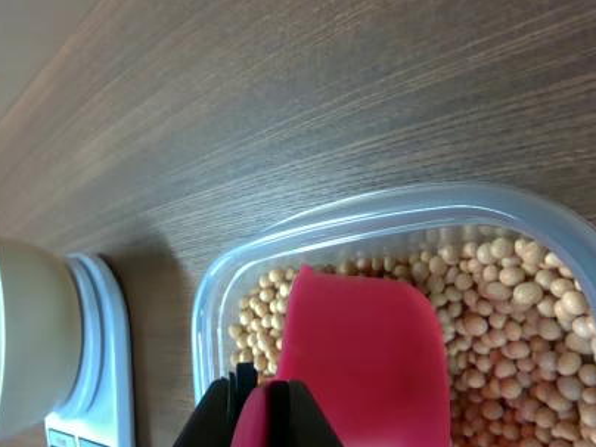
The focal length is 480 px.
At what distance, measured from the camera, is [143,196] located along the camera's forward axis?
1.270ft

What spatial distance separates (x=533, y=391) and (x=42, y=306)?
31.2 cm

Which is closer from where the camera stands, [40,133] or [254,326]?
[254,326]

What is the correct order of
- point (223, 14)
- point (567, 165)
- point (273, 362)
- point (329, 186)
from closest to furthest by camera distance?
1. point (567, 165)
2. point (273, 362)
3. point (329, 186)
4. point (223, 14)

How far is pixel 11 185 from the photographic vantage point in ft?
2.078

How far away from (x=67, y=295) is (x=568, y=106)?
13.46 inches

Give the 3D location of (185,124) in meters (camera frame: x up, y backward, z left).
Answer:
(0.074, -0.352, 0.085)

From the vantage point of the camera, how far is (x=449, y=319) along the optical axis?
0.173 m

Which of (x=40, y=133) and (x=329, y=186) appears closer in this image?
(x=329, y=186)

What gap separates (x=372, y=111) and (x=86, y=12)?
1.267 ft

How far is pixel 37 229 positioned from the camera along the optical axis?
1.812 ft

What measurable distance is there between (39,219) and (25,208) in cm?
5.4

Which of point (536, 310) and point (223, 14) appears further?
point (223, 14)

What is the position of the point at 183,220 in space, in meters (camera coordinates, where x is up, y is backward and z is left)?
(0.002, -0.345, 0.084)

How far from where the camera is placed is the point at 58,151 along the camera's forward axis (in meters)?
0.520

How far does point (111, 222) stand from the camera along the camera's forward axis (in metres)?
0.424

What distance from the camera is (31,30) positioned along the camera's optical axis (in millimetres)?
494

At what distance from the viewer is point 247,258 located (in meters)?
0.194

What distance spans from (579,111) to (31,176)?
592 mm

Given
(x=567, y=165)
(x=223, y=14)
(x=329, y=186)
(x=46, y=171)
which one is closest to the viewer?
(x=567, y=165)

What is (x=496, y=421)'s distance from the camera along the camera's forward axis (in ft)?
0.544

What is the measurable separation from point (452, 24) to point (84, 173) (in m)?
0.380

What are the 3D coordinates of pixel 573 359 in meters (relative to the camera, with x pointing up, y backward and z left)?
(-0.039, -0.142, -0.078)
